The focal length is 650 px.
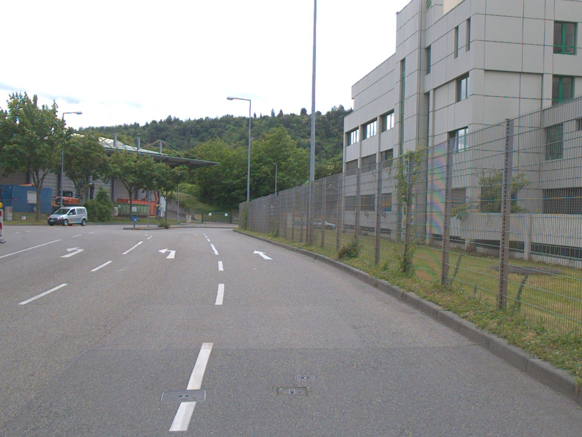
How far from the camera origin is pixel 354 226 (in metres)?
19.0

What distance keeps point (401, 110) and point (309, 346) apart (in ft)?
169

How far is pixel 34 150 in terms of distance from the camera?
63.7 m

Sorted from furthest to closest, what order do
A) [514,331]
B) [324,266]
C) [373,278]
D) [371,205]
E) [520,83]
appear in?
[520,83]
[324,266]
[371,205]
[373,278]
[514,331]

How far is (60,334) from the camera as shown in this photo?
326 inches

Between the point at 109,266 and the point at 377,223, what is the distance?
738 centimetres

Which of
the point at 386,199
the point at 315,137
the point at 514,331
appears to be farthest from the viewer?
the point at 315,137

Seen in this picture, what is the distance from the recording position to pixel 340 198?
21.1 meters

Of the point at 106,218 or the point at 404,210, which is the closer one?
the point at 404,210

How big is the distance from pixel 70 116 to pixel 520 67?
1856 inches

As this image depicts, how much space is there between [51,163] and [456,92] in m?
43.0

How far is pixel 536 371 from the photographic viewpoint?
6157mm

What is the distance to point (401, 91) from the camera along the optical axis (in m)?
57.1

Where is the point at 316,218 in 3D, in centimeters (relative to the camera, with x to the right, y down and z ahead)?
(100, 0, 2521)

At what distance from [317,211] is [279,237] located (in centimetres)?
1055

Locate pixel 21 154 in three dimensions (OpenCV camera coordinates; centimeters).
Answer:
(-2560, -580, 6217)

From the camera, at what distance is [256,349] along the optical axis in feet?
24.1

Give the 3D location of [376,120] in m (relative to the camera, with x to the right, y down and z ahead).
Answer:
(8.88, -9.75, 67.24)

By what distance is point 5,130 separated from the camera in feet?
213

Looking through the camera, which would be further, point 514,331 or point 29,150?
point 29,150

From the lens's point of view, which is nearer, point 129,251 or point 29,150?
point 129,251

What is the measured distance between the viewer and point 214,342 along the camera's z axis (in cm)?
777

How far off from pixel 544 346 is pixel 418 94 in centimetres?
4794
